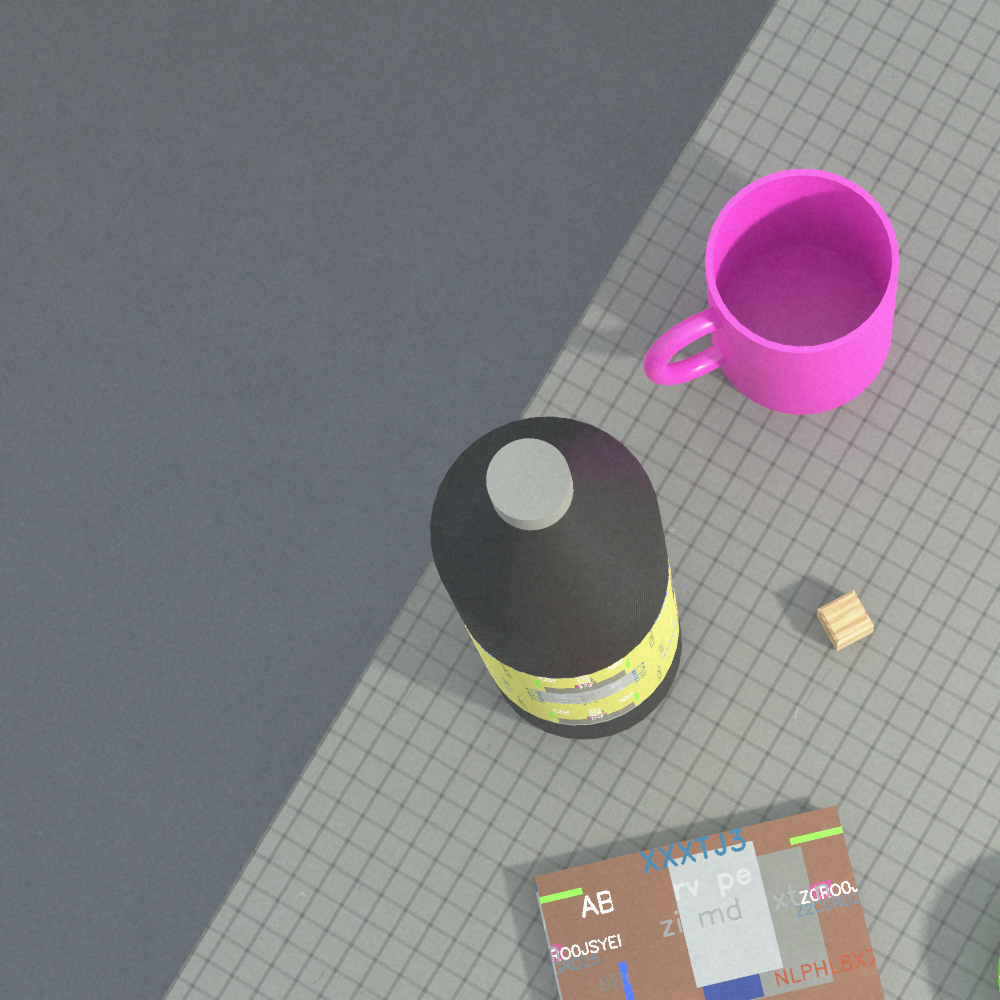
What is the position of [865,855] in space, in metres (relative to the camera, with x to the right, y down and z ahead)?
(0.161, 0.157, 1.380)

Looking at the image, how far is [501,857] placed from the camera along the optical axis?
54.89 inches

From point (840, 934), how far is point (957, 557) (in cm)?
17.9

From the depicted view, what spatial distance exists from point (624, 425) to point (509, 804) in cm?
18.2

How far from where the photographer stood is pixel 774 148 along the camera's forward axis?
146.0 cm

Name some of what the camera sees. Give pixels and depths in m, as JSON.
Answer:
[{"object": "mug", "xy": [792, 292], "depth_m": 1.438}, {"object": "bottle", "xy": [560, 574], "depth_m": 1.149}]

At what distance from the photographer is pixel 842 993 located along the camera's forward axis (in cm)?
135.5

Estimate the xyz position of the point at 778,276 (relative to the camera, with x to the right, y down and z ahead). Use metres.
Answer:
(0.128, -0.103, 1.441)

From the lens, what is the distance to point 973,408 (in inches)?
55.99

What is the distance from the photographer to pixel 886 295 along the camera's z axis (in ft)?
4.375

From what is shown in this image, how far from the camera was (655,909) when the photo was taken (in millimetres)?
1371

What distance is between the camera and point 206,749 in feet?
7.493

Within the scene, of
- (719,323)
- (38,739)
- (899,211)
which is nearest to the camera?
(719,323)

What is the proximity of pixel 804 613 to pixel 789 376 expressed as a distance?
112 millimetres

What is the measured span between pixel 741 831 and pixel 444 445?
974 mm

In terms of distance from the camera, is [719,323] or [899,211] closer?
[719,323]

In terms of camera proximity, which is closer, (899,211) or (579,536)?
(579,536)

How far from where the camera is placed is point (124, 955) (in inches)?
88.74
